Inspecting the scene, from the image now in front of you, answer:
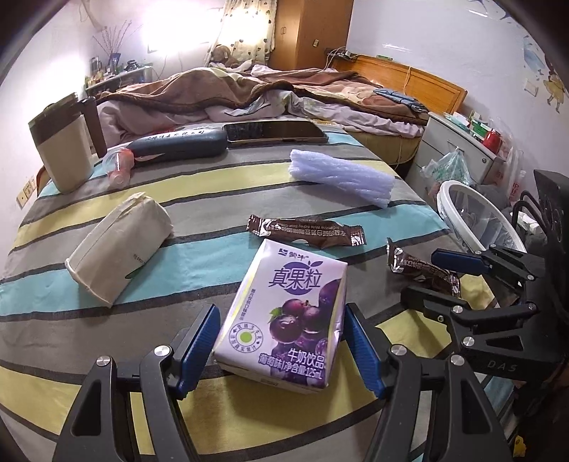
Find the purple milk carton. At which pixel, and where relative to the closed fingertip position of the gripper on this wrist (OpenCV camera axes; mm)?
(290, 316), offset (4, -5, -36)

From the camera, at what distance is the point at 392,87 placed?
3.708 feet

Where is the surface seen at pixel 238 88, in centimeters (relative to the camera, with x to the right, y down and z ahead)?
(-17.7, -64.5, 69.0)

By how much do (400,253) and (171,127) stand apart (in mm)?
744

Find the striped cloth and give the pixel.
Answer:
(44, 388)

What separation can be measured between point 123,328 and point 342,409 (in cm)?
14.1

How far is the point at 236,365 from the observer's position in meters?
0.079

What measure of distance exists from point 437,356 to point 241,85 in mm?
995

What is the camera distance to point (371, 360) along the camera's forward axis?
0.071 m

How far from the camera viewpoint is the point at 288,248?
117 mm

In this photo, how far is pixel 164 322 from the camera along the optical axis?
0.378 ft

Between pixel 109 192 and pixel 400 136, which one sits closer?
pixel 109 192

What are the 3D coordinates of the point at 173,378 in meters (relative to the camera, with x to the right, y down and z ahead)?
(-0.039, 0.047, 0.062)

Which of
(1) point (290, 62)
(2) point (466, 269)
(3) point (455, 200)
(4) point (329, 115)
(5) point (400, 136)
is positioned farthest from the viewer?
(1) point (290, 62)

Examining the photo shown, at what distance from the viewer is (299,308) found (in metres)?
0.097

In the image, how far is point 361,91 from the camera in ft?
3.176

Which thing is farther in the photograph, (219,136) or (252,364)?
(219,136)

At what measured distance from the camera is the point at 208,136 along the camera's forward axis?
0.780 feet

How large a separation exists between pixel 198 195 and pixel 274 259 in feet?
0.413
